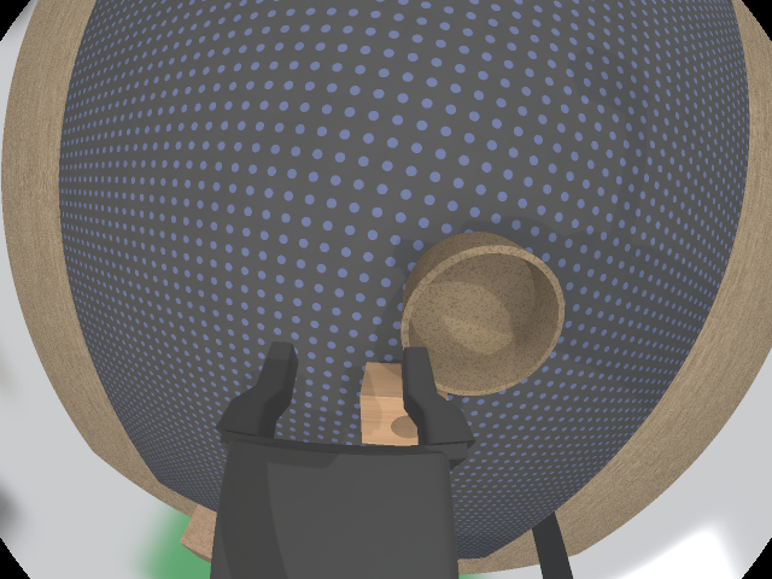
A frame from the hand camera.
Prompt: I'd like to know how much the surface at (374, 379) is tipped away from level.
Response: 90°.

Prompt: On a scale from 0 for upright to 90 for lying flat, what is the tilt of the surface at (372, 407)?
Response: 90°.

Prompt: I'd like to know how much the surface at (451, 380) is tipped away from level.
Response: 89°.

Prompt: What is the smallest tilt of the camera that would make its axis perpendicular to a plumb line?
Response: 67°.

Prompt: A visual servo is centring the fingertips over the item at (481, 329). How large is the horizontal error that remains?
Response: 77 mm.

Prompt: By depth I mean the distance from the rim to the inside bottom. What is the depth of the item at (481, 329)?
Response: 39 mm.

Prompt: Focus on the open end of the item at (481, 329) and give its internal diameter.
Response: 98 mm.

